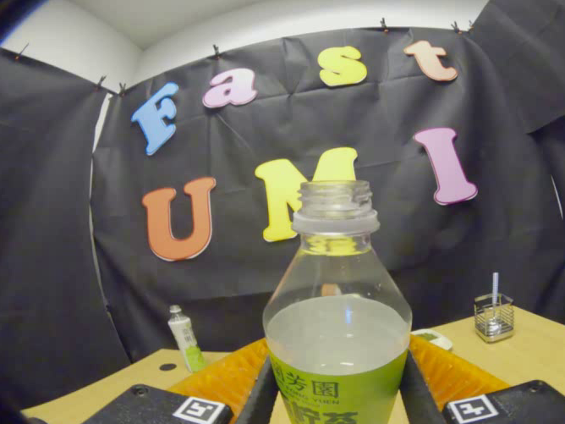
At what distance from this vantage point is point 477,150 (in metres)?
0.73

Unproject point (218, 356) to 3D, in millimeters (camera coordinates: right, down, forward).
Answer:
(-215, 477, 685)

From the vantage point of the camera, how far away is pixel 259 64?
3.281 ft

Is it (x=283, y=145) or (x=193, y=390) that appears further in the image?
(x=283, y=145)

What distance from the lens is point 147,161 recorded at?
1.01 m

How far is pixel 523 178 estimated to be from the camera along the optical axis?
2.153 feet

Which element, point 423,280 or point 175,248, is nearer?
point 423,280

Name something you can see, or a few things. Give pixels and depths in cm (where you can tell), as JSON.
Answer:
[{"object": "orange ribbed mat", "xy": [219, 378], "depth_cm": 9.1}, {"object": "uncapped clear bottle", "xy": [337, 340]}, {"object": "straw-like stick", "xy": [496, 288], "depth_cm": 44.3}]

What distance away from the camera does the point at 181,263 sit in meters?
0.88

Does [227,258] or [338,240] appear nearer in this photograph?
[338,240]

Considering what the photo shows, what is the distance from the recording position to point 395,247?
745mm

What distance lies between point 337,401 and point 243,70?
1.23 m

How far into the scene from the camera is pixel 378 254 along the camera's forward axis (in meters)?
0.75

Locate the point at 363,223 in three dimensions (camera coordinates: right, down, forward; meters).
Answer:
(0.029, 0.004, 0.096)

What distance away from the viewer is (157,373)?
21.95 inches

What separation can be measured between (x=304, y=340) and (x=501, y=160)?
99.0cm

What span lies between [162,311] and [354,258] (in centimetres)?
96.4

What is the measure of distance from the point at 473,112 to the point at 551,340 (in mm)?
888
